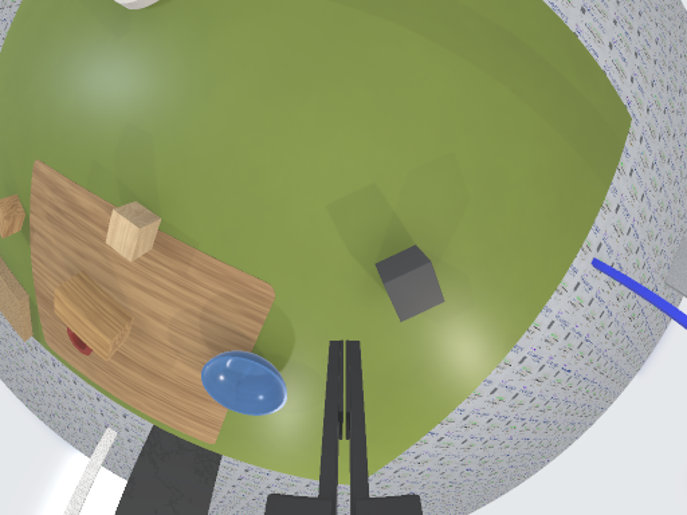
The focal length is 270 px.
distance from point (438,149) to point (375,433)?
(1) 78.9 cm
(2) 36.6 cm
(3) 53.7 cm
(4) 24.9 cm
2
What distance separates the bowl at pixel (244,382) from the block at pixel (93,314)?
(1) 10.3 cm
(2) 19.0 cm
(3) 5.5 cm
2
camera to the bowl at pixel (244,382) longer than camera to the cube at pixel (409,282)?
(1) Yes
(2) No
1
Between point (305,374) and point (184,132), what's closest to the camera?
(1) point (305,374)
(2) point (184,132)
2
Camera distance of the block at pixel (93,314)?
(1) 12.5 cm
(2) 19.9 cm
2
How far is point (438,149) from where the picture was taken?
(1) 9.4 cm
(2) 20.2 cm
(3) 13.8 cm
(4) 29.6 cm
2
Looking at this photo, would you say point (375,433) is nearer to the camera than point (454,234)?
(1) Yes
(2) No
2
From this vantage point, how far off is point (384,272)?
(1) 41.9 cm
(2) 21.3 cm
2
